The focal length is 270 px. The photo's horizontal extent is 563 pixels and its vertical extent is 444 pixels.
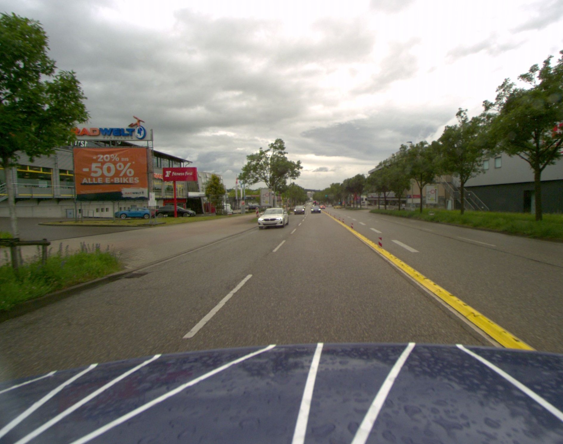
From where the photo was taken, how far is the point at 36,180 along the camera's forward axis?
30.7 m

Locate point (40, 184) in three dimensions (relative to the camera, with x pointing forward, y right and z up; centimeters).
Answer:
(3123, -2378, 391)

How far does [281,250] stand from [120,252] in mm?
5828

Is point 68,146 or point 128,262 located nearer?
point 68,146

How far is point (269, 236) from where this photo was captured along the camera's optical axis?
15.3 meters

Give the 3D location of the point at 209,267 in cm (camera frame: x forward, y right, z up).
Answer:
(820, -194, -129)

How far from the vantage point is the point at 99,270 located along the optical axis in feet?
24.2

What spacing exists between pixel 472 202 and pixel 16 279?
4982cm

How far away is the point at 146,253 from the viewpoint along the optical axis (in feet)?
35.2

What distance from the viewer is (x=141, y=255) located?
34.5 ft

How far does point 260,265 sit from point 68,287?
4086mm

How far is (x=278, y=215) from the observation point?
20.1 meters

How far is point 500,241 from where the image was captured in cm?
1095

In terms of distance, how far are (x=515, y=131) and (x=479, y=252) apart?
772cm

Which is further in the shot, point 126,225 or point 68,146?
point 126,225

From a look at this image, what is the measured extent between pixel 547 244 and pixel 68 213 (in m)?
42.2

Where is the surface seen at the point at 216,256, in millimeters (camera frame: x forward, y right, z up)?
(9928, -2153, -1176)

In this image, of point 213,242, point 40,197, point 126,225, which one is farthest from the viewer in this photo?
point 40,197

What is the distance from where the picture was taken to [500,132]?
12.0 meters

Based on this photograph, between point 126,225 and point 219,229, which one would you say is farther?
point 126,225

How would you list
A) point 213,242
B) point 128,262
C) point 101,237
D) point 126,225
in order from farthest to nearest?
point 126,225 → point 101,237 → point 213,242 → point 128,262

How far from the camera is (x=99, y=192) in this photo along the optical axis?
21555 mm

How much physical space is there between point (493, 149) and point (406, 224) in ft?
28.4
